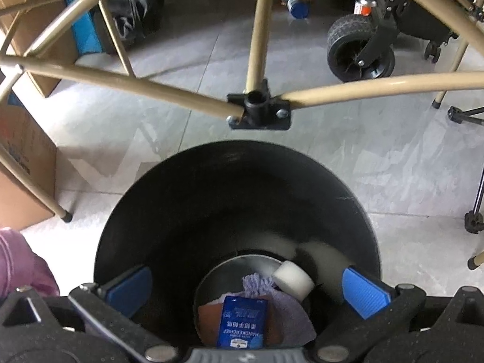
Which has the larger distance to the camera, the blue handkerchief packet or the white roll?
The white roll.

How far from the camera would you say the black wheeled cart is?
Roughly 58.2cm.

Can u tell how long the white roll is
Roughly 5.9cm.

